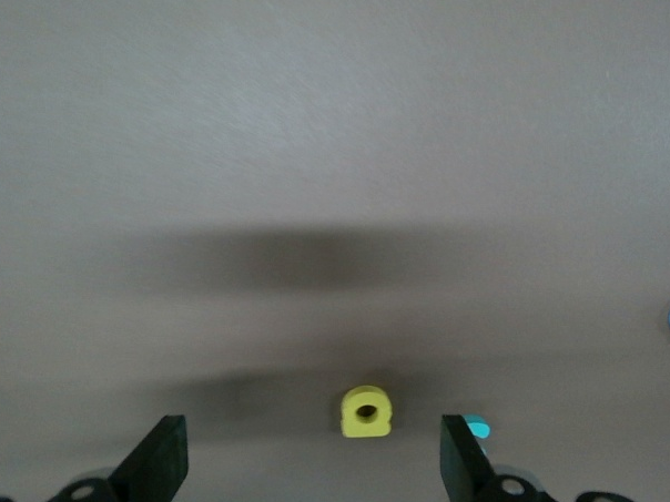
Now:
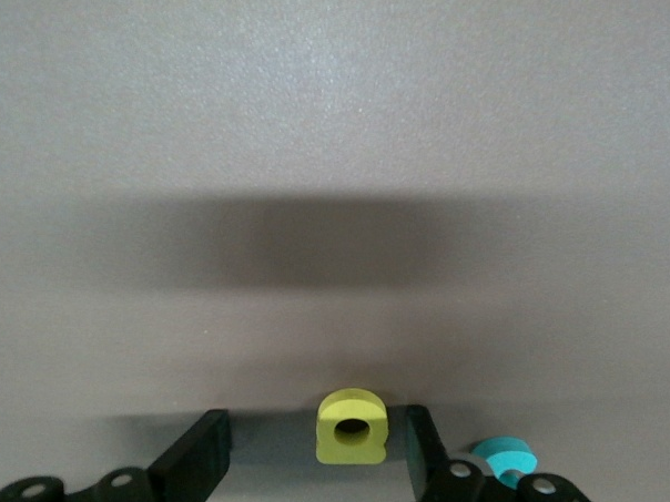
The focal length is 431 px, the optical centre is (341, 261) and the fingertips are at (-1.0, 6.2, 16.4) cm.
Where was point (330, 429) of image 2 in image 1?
[352, 413]
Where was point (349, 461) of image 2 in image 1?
[365, 435]
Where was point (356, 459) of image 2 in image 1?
[370, 433]
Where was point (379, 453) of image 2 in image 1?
[386, 428]
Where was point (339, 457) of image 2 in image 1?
[359, 432]
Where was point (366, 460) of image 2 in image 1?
[377, 433]
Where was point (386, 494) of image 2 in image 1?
[381, 447]
